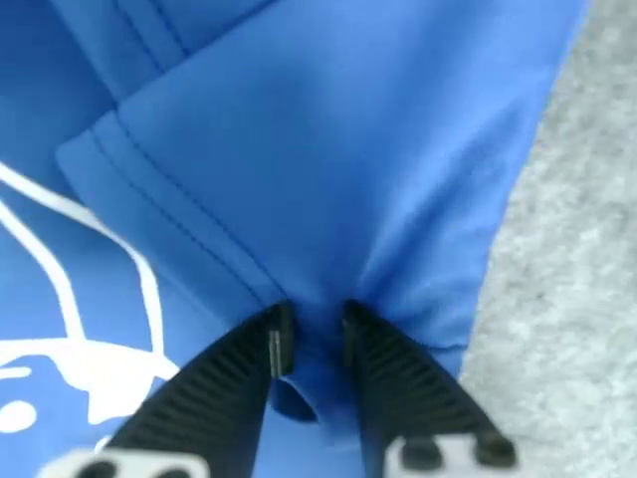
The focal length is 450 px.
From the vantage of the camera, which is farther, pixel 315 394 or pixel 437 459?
pixel 315 394

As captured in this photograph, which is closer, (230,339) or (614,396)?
(230,339)

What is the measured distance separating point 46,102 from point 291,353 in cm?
9.1

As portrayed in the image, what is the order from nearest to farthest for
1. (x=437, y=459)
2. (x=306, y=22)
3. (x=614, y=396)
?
(x=437, y=459), (x=306, y=22), (x=614, y=396)

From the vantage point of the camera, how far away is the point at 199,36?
0.357ft

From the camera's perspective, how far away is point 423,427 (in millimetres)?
84

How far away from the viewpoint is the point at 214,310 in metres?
0.14

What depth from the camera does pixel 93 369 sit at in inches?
5.82

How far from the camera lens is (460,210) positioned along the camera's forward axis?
0.12 m

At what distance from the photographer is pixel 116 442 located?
0.08 meters

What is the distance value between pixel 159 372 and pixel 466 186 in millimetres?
111

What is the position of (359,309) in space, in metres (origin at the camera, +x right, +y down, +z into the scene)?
(0.014, 0.021, 0.127)

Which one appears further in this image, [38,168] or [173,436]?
[38,168]

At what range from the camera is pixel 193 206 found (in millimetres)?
127

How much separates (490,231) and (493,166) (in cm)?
2.0

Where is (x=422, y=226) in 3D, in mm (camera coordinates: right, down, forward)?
(31, -2, 125)

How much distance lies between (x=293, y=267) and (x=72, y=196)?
6.5cm

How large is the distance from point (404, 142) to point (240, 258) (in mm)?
57

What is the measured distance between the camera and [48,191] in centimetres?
12.4

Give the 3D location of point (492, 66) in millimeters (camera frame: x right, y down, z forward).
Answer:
(43, -40, 108)

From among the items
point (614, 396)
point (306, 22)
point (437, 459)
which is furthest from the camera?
point (614, 396)

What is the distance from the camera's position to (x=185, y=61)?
112 mm
